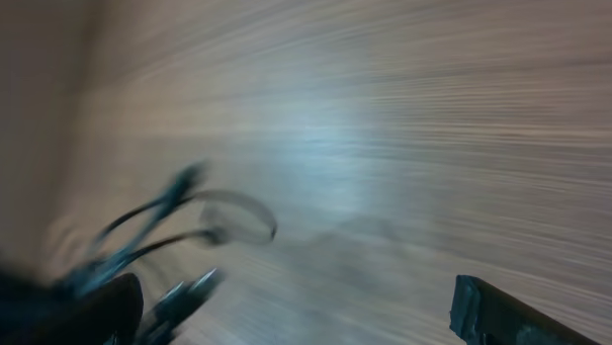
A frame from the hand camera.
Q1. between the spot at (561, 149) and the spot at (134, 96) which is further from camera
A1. The spot at (134, 96)

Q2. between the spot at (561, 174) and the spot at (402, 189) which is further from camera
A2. The spot at (402, 189)

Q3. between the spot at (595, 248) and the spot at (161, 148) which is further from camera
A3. The spot at (161, 148)

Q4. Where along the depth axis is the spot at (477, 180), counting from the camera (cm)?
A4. Approx. 23.3 cm

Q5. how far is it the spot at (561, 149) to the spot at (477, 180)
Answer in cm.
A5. Approx. 5.2 cm

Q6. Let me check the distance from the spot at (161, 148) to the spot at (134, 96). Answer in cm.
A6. Approx. 16.0 cm

